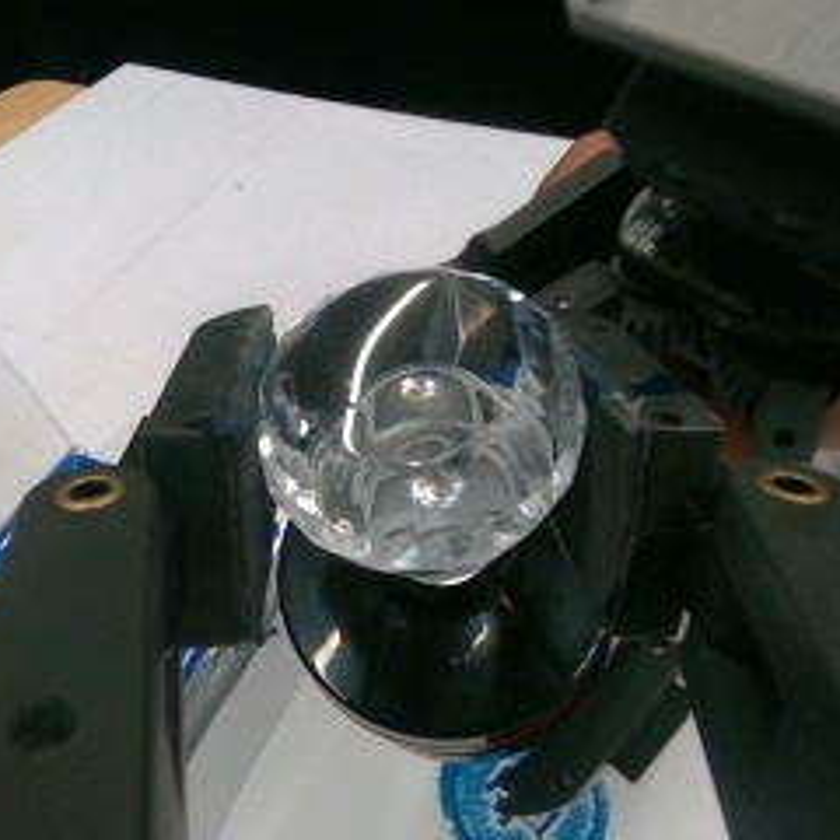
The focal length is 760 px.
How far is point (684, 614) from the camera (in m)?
0.09
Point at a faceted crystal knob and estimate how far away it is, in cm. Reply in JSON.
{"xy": [421, 411], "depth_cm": 9.2}
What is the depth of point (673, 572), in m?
0.09
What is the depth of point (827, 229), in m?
0.10
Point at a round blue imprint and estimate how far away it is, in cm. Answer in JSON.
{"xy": [470, 796], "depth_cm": 20.4}
